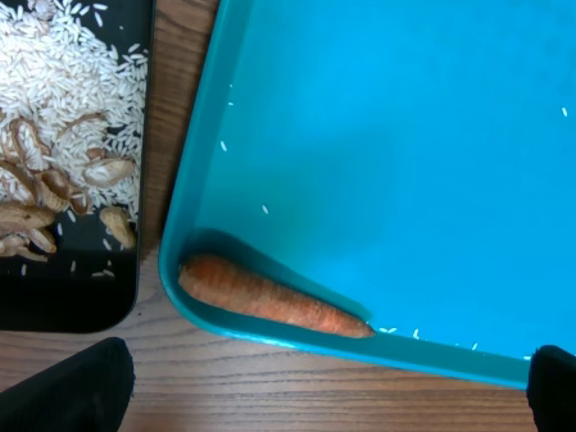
[request] Of the point at (x=73, y=363) and the point at (x=285, y=221), which has the smaller depth?
[reply] the point at (x=73, y=363)
[request] Need depth of the orange carrot seen at (x=273, y=296) from the camera. Give it in cm. No need to be exact. Say it as you would aloud.
[reply] twenty-four centimetres
[request] If I drew a straight line from the orange carrot seen at (x=273, y=296) to the point at (x=73, y=363), how long would it be? Give it in cm. No need to be exact. Say it as you would aloud.
[reply] seventeen centimetres
[request] Range to the point at (x=432, y=74)? Give it in cm. No need to be exact. Say it as you would aloud.
[reply] twenty-three centimetres
[request] In this picture, how far from the camera is the point at (x=245, y=89)? Give it in cm. No need to be exact. Say it as you would aloud.
[reply] twenty-three centimetres
[request] How do the point at (x=556, y=203) and the point at (x=190, y=137) compare, which is closer to the camera?
[reply] the point at (x=190, y=137)
[request] From this vantage point, how far off is the point at (x=408, y=118)? Give it in cm. No need to be exact. Say it as you would aloud.
[reply] twenty-four centimetres
